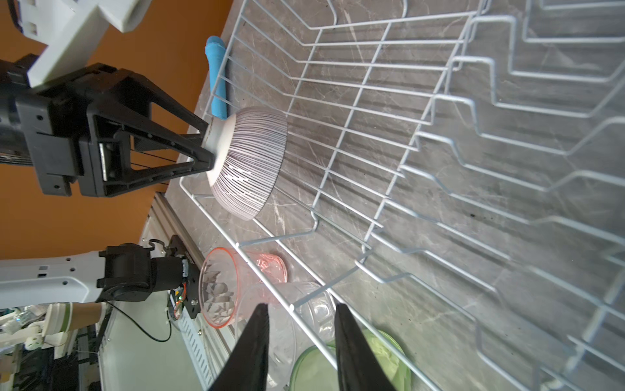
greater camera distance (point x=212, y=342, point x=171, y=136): point x=212, y=342
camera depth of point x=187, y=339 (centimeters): 44
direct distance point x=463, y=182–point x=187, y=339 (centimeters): 53
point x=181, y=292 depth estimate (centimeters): 46
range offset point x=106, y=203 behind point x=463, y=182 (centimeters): 40
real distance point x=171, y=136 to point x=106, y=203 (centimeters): 63
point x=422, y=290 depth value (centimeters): 21
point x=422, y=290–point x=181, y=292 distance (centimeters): 46
